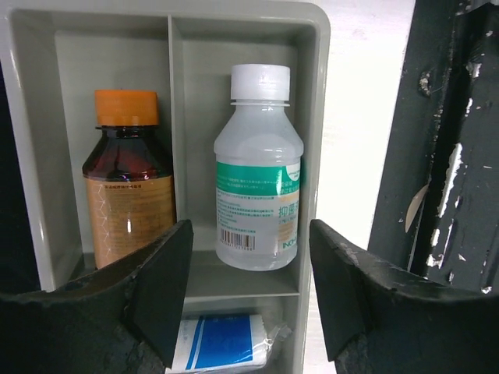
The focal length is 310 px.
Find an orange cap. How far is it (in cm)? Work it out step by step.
Position in the image: (118, 107)
Edges: (96, 107), (157, 107)
Size in the image = 157 - 96 = 61 px
Real size ≈ 2.6 cm
Depth = focal length · real size / size in the image = 310 · 2.6 / 61 = 13.2 cm
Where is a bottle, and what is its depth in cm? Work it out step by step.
Position in the image: (259, 146)
Edges: (258, 65), (258, 269)
Size in the image = 269 - 65 = 204 px
Real size ≈ 9.8 cm
Depth = focal length · real size / size in the image = 310 · 9.8 / 204 = 14.9 cm
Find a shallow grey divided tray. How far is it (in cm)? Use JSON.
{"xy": [66, 48], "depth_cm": 15.8}
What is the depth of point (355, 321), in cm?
8.3
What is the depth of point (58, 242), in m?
0.163
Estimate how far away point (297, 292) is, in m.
0.168
